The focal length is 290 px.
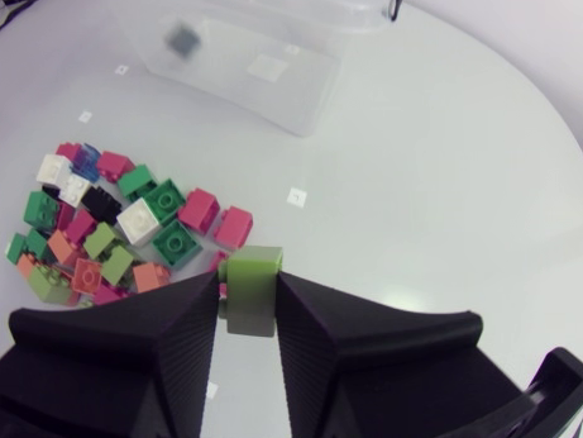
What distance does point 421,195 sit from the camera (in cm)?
28.3

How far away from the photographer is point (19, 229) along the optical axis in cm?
22.8

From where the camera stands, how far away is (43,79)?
29.2 cm

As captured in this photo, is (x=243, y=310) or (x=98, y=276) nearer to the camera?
(x=243, y=310)

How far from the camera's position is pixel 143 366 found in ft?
0.119

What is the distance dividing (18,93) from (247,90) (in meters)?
0.424

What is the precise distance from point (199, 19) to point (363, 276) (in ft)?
0.840

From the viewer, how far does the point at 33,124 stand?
268mm

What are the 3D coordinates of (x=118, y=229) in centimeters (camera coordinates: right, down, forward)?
(-16.4, 1.2, 24.0)

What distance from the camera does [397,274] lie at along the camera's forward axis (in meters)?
0.258

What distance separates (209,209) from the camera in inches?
9.11

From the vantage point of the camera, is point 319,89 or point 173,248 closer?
point 319,89

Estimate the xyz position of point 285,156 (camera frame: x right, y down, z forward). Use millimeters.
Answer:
(-6, -62, 281)

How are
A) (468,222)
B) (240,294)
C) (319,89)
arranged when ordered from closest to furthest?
(240,294) → (319,89) → (468,222)

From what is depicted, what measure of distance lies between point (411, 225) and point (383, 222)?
0.103 ft

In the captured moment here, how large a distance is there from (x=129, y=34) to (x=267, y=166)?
21.3cm

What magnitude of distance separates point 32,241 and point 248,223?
0.732 feet

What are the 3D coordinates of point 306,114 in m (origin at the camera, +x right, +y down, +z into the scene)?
(0.015, -0.091, 0.242)

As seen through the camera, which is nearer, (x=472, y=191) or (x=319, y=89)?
(x=319, y=89)

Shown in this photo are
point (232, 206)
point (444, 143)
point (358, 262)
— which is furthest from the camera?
point (444, 143)

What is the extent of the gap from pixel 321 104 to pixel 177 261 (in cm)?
17.7

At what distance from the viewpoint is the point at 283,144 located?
284 millimetres

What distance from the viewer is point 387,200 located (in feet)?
0.910
